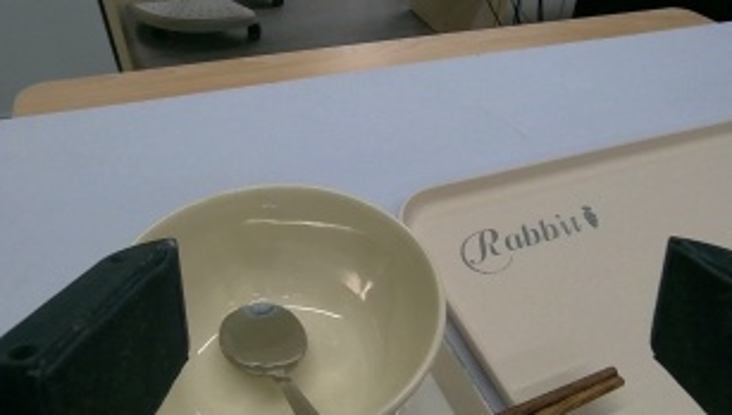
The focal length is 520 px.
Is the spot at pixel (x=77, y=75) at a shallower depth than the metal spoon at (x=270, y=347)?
No
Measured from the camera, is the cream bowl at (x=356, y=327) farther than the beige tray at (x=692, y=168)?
No
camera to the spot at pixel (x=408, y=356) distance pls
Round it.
Somewhere near 19 centimetres.
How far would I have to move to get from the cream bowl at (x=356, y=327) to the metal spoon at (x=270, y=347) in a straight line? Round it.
About 4 centimetres apart.
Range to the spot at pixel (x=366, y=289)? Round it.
Roughly 23 centimetres from the viewpoint.
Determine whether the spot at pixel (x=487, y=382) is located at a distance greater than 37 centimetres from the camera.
No
